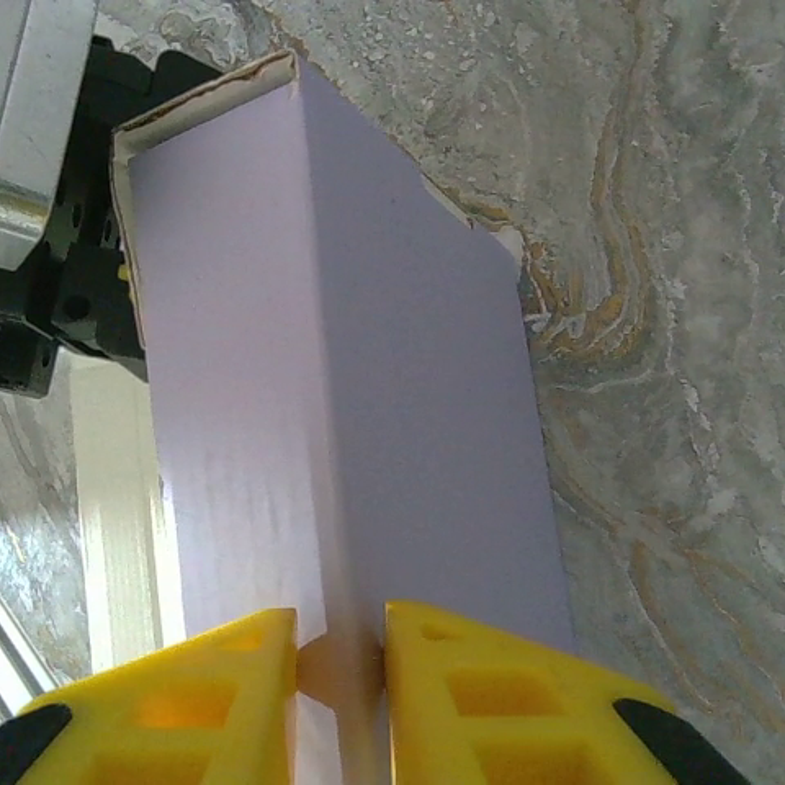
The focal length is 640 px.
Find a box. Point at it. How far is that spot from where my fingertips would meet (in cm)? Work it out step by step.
Where the fingertips would meet: pixel (343, 635), depth ≈ 9.3 cm
Box: pixel (350, 445), depth ≈ 9.5 cm
Ahead = object depth - fingertip depth = 9.5 - 9.3 = 0.2 cm
Right of the fingertips ≈ 0.1 cm
Down from the fingertips ≈ -2.8 cm
Distance = sqrt(ahead^2 + right^2 + down^2) = sqrt(0.2^2 + 0.1^2 + (-2.8)^2) = 2.8 cm
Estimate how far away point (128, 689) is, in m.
0.068
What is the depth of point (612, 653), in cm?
20.1
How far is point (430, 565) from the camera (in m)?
0.113
